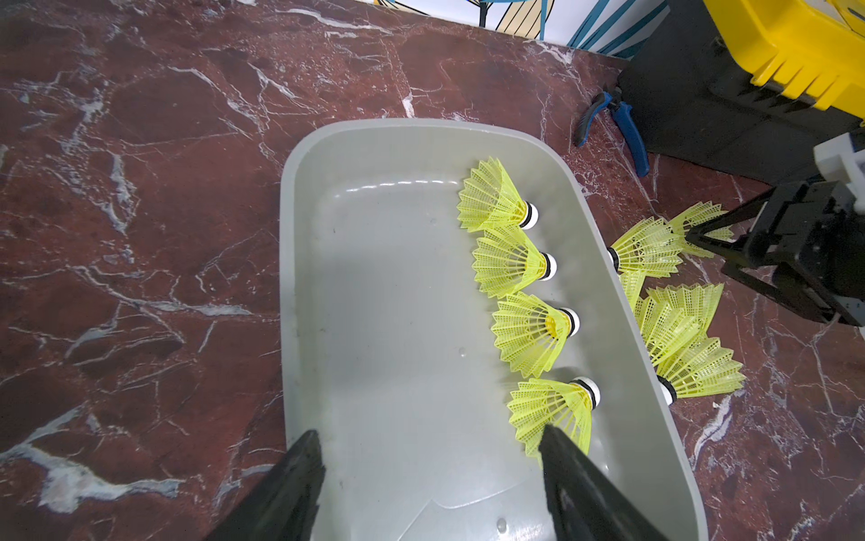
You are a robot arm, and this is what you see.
Rotate the picture 270 degrees clockwise. Does the neon yellow-green shuttlecock at (647, 249) end up below or above the neon yellow shuttlecock at (491, 205)? above
If a spotlight crossed the photo starting at the right edge, would it light the neon yellow-green shuttlecock at (647, 249) before or after lighting the centre? before
